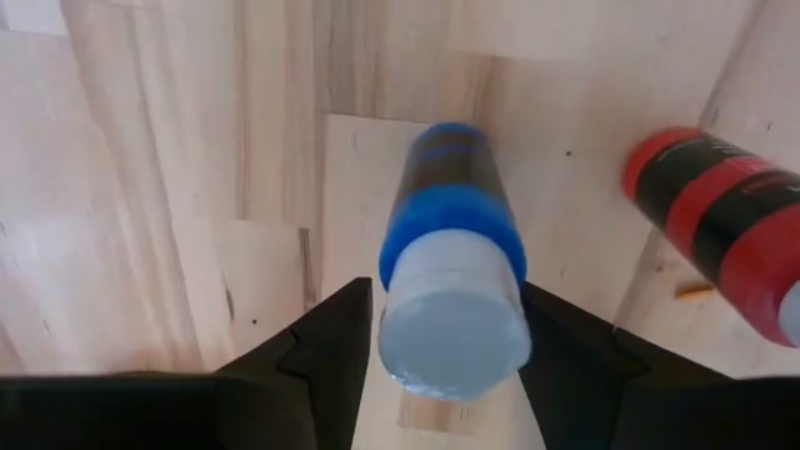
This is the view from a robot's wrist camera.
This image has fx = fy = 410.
Which side of the red paint bottle at 718,198, left or right in the camera view, faces away from the white cap at 454,341? -> right
To slide the white cap at 454,341 horizontally in the image until it touches the red paint bottle at 718,198, which way does the white cap at 454,341 move, left or right? -> right
If both were the same real size, which would look bigger in the photo: the white cap at 454,341 or the red paint bottle at 718,198? -> the white cap
Of the statements the white cap at 454,341 is nearer or the red paint bottle at 718,198 is nearer, regarding closeness to the lens, which one is an error? -> the red paint bottle is nearer
